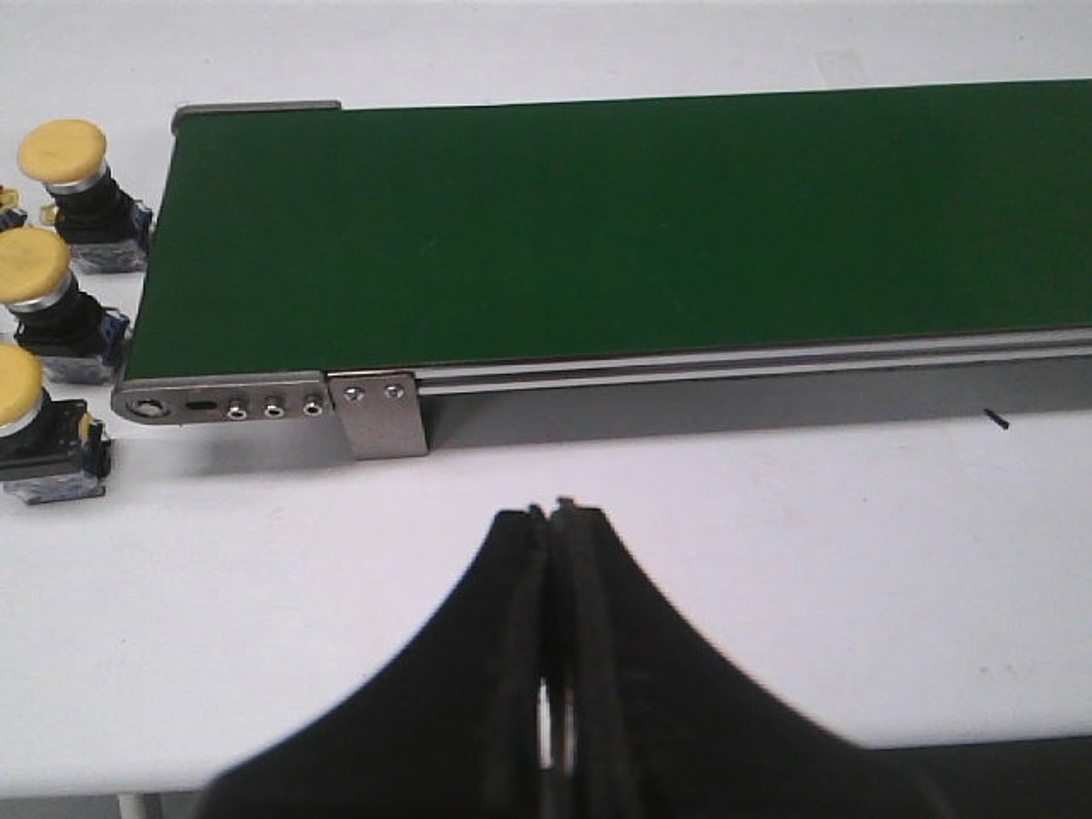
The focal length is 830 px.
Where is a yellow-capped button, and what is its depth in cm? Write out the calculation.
Pixel: (62, 152)
Edges: (19, 151), (104, 151)
Size in pixels = 104 - 19 = 85 px
Actual size: about 3.6 cm
Distance = focal length * actual size / size in pixels = 830 * 3.6 / 85 = 35.2 cm
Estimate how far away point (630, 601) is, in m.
0.090
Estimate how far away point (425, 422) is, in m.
0.392
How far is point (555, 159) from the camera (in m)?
0.392
